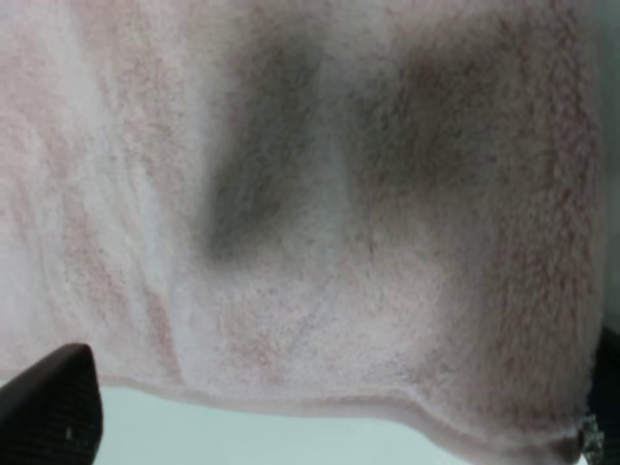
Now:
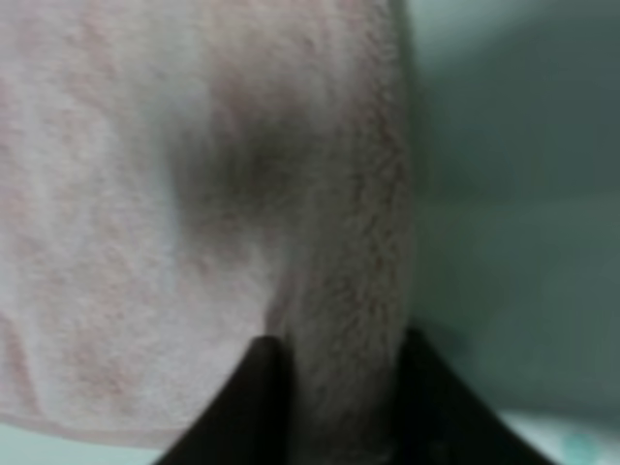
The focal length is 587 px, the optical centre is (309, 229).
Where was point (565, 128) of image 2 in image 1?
out of view
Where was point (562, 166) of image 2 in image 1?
out of view
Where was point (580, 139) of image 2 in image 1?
out of view
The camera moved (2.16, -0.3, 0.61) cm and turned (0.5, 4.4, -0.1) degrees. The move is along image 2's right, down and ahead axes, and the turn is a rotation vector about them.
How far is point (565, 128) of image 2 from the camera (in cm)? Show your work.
Same point in image 1: out of view, so can't triangulate
Depth by eye ≈ 9.1 cm
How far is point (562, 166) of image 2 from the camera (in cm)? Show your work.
Same point in image 1: out of view, so can't triangulate
Depth by eye ≈ 9.2 cm
